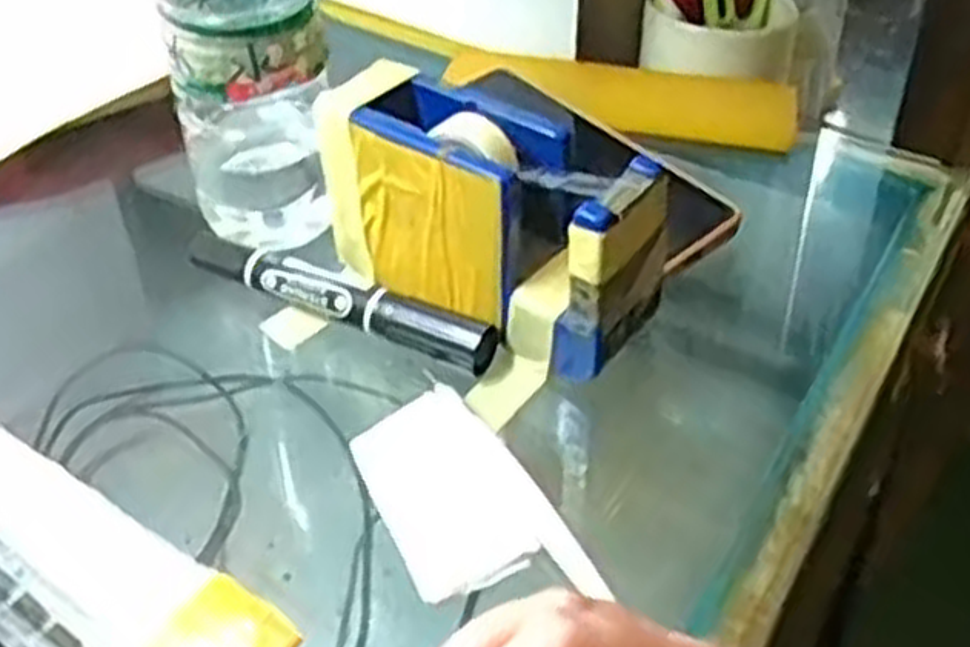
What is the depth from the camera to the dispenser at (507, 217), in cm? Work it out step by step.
Edge pixels: (350, 135), (664, 274)
Physical size across the line of sight ≈ 13.1 cm
Apparent size = sqrt((664 - 350)^2 + (274 - 135)^2) = 343 px
Focal length ≈ 1080 px
Distance = focal length * physical size / apparent size = 1080 * 13.1 / 343 = 41.2 cm
